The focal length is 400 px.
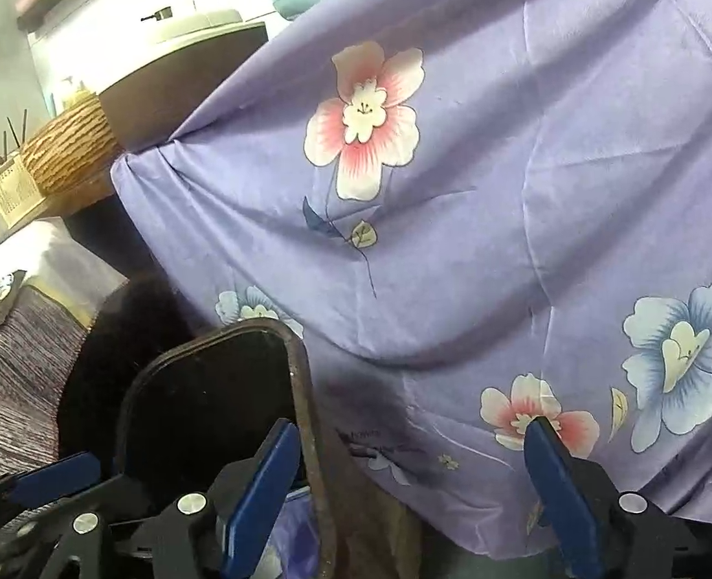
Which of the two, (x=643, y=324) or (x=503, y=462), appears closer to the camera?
(x=643, y=324)

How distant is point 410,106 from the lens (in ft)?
1.020

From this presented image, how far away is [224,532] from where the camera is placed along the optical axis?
0.225ft

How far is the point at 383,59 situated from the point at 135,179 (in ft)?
1.370

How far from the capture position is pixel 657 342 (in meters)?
0.232

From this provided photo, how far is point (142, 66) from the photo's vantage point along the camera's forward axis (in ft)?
1.377

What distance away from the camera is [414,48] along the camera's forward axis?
0.982ft

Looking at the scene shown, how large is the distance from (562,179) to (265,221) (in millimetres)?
345

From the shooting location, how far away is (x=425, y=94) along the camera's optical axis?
0.974ft

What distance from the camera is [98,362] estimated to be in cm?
32.2

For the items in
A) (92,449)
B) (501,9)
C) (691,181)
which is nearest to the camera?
(691,181)

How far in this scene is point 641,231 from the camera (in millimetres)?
213

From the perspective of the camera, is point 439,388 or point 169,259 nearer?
point 439,388

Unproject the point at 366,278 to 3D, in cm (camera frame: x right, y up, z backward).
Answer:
(1.2, 1.3, -45.2)

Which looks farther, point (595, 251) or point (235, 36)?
point (235, 36)

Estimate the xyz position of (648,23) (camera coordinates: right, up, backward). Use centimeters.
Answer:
(16.4, 16.7, -14.8)

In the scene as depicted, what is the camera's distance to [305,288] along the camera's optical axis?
0.501m

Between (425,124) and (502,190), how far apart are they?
8.3 cm

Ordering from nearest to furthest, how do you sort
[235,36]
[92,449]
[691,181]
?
[691,181] < [92,449] < [235,36]

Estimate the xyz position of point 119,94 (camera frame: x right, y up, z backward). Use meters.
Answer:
(-0.350, 0.282, -0.451)

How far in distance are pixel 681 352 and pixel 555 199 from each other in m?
0.149

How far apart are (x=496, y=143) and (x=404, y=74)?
0.108 metres

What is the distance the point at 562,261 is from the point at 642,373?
11.6cm
